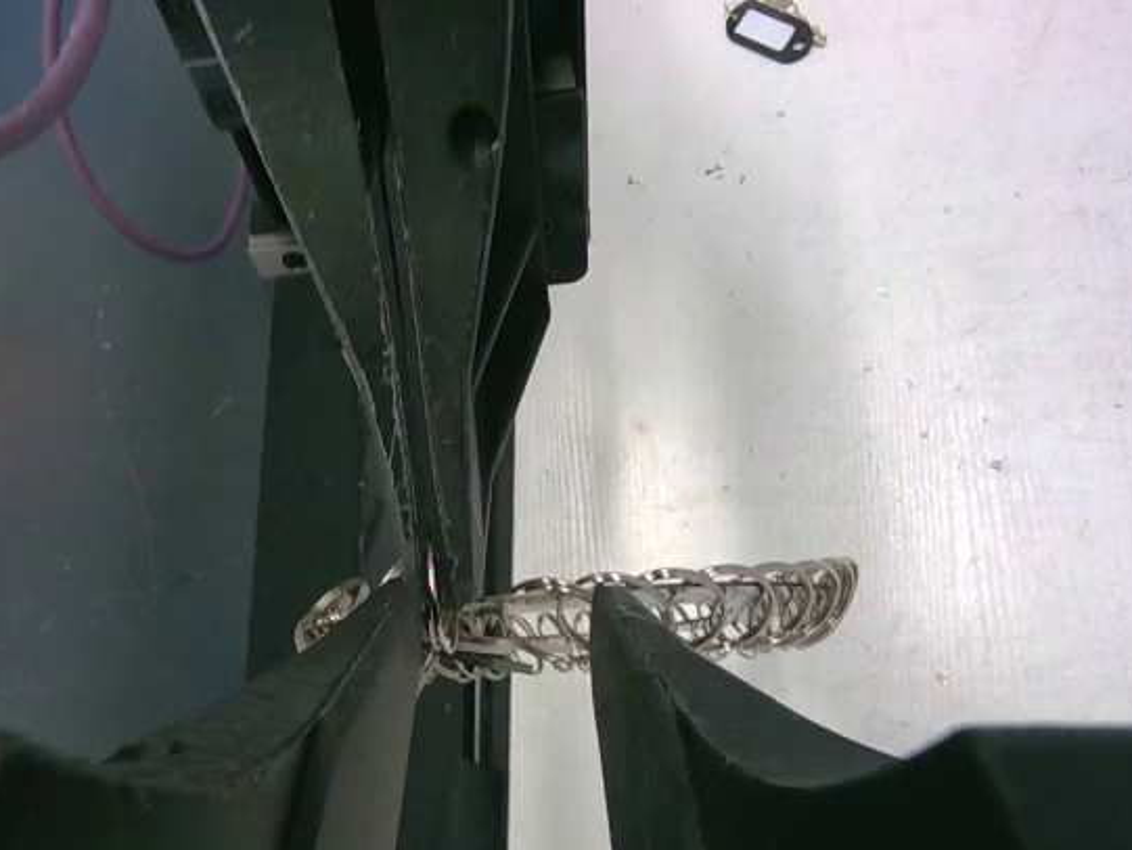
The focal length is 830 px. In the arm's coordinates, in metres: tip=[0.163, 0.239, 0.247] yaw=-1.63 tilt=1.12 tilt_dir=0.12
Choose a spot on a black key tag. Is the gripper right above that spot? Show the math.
Black key tag: at (764, 30)
Where the gripper would land: (532, 610)
Error right in the picture ≈ 0.049 m
Error up in the picture ≈ 0.319 m
Picture right, in the arm's axes = (cos(yaw), sin(yaw)) = (cos(-1.63), sin(-1.63)) = (-0.059, -0.998)
Picture up, in the arm's axes = (-sin(yaw), cos(yaw)) = (0.998, -0.059)
Move = error right * picture right + error up * picture up = 0.049 * (-0.059, -0.998) + 0.319 * (0.998, -0.059) = (0.315, -0.068) m
New position = tip + move = (0.163, 0.239) + (0.315, -0.068) = (0.478, 0.171) m
Length of the move = sqrt(0.315^2 + (-0.068)^2) = 0.322 m
Lined up (within 0.02 m)? 0.322 >= 0.02, so no
